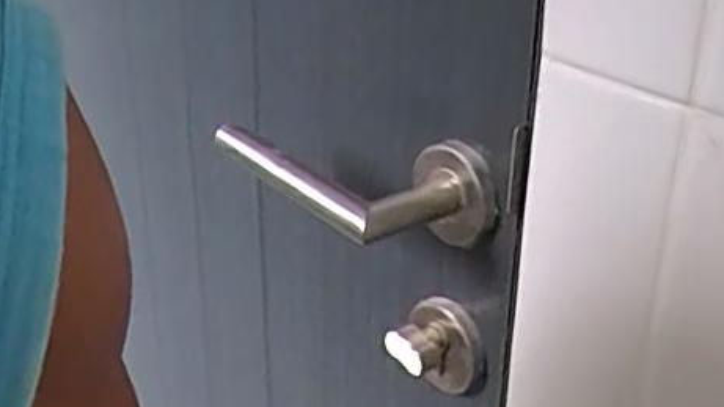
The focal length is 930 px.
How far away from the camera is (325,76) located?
0.55 m

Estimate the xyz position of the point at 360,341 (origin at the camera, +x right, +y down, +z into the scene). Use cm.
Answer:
(-0.1, 8.7, 58.3)

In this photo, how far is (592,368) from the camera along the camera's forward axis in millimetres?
431

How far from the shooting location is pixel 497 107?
416 mm

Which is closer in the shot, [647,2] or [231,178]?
[647,2]

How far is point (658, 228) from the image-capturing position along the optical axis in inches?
14.39

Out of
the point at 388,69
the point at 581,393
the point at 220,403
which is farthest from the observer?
the point at 220,403

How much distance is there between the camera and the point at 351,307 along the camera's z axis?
573 mm

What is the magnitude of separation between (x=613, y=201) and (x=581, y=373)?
0.321 ft

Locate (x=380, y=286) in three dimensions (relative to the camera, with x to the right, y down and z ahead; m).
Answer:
(0.011, 0.048, 0.537)

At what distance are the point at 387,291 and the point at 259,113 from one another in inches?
6.07

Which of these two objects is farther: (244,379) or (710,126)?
(244,379)

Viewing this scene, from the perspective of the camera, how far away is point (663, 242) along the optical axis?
366 mm

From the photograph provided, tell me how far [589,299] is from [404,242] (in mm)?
115

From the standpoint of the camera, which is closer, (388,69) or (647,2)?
(647,2)

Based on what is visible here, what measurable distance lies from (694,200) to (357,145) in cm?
24.5

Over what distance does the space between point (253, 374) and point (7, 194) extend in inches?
22.31

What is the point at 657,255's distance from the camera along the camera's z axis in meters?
0.37

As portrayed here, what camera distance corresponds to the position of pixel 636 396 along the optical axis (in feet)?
1.37

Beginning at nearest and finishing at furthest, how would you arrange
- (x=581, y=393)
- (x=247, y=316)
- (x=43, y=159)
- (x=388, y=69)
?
(x=43, y=159), (x=581, y=393), (x=388, y=69), (x=247, y=316)

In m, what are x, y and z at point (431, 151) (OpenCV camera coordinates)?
(0.035, -0.026, 0.470)

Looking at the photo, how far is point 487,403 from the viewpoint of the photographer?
0.50 meters

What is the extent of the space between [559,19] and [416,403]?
0.26m
